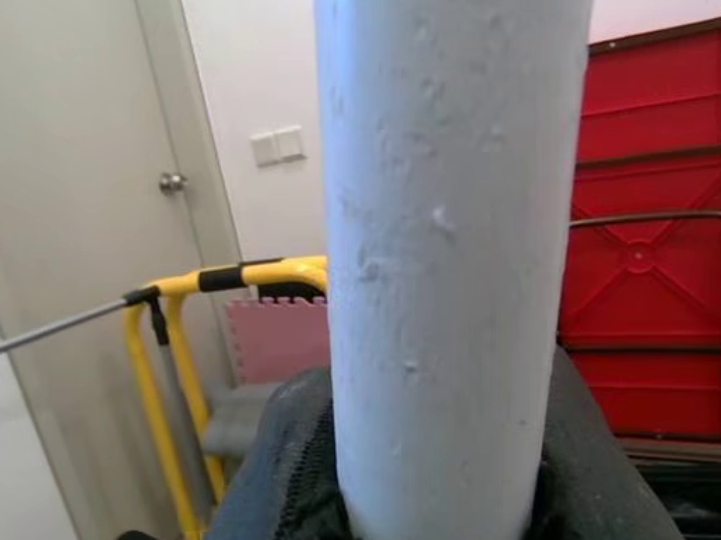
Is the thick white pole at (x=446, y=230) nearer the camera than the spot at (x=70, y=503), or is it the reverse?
the thick white pole at (x=446, y=230)
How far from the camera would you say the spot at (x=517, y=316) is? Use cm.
6.0 centimeters
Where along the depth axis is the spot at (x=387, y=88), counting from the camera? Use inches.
2.1 inches
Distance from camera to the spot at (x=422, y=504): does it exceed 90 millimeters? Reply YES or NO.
NO
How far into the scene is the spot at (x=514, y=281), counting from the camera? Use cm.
5.9 centimeters
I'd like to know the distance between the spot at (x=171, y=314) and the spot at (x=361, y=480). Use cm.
120.6 centimeters
